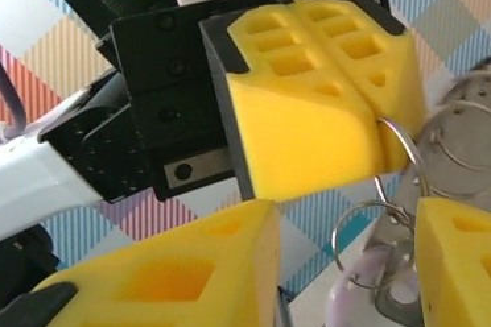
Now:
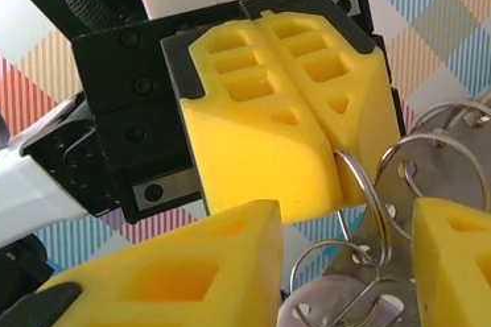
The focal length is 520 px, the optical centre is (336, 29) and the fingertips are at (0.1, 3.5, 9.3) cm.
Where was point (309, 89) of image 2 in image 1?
[347, 65]
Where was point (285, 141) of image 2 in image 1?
[331, 110]
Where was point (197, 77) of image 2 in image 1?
[239, 54]
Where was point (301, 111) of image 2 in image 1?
[343, 84]
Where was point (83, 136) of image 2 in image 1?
[102, 123]
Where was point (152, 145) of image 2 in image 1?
[184, 125]
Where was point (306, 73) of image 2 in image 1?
[343, 51]
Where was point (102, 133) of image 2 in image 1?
[137, 113]
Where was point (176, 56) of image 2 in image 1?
[216, 36]
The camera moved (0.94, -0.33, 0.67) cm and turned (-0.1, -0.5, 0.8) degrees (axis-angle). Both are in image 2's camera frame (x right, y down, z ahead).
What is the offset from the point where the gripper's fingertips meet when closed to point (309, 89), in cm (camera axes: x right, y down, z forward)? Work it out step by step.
Match in image 1: (347, 65)
Lens distortion: small
With the camera's turn undone = (347, 65) rotated by (0.1, 0.5, -0.8) degrees = (352, 64)
Parallax in x = 352 - 309 = 43 px
Pixels from centre = 352 - 336 = 16 px
Depth = (focal length * move right - pixels from centre * move ahead) / parallax = (520 * 0.94 - 16 * 0.67) / 43 = (488.8 - 10.72) / 43 = 478.08 / 43 = 11.1 cm
Right of the camera = (x - centre x) * depth / focal length = (309 - 336) * 11.1 / 520 = -0.6 cm
Down from the camera = (y - centre y) * depth / focal length = (89 - 29) * 11.1 / 520 = 1.3 cm
Offset = (right, down, depth) - fingertips = (-0.6, 1.3, 11.1) - (0.1, 3.5, 9.3) = (-0.7, -2.2, 1.8) cm
Between the fingers? no
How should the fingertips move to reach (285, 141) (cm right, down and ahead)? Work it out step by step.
Match in image 1: (331, 110)
Lens distortion: small
With the camera's turn undone = (331, 110) rotated by (0.1, 0.5, -0.8) degrees = (337, 109)
Parallax in x = 337 - 285 = 52 px
Pixels from centre = 337 - 336 = 1 px
Depth = (focal length * move right - pixels from centre * move ahead) / parallax = (520 * 0.94 - 1 * 0.67) / 52 = (488.8 - 0.67) / 52 = 488.13 / 52 = 9.4 cm
Right of the camera = (x - centre x) * depth / focal length = (285 - 336) * 9.4 / 520 = -0.9 cm
Down from the camera = (y - centre y) * depth / focal length = (141 - 29) * 9.4 / 520 = 2.0 cm
Offset = (right, down, depth) - fingertips = (-0.9, 2.0, 9.4) - (0.1, 3.5, 9.3) = (-1.0, -1.5, 0.1) cm
Between the fingers? maybe
